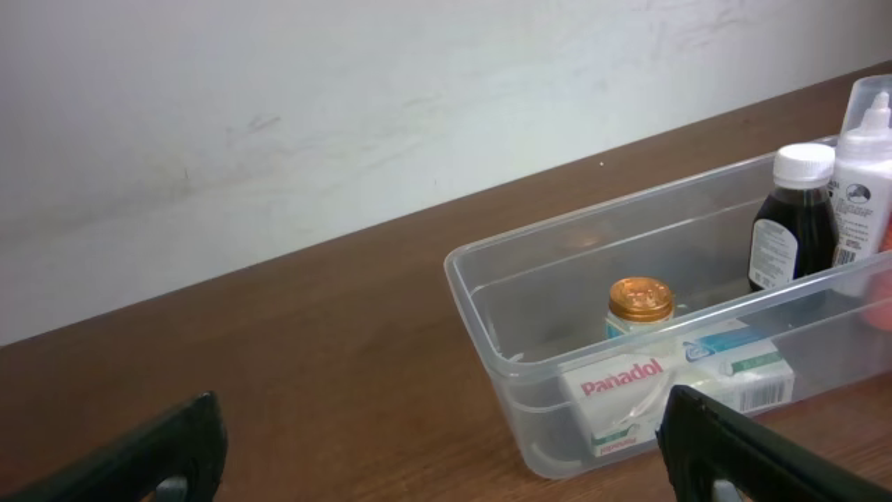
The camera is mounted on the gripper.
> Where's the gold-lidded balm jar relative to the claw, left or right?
right
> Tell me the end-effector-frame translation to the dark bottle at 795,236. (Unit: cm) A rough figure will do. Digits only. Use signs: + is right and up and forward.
(23, -5, 20)
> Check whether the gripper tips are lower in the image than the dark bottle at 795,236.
yes
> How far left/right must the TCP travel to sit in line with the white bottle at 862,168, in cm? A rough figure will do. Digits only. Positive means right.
26
